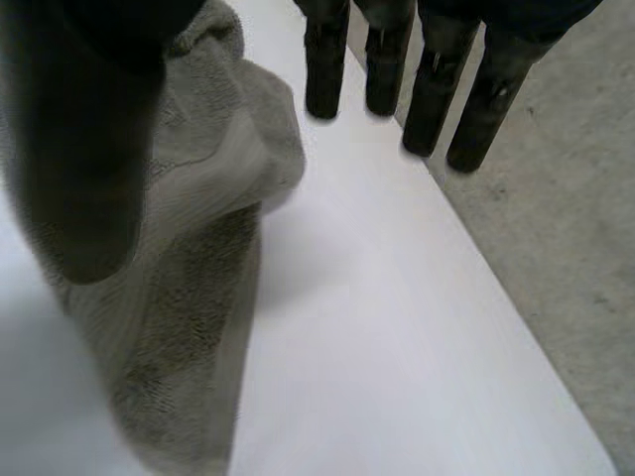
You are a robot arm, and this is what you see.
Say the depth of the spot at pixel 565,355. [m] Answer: 0.577 m.
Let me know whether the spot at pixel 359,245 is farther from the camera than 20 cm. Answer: Yes.
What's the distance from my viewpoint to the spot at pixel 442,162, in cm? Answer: 63.0 cm.
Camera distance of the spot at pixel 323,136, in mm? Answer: 465 mm.
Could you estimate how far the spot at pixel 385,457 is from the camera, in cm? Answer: 29.2 cm.
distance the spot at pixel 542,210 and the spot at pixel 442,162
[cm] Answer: 16.4 cm.
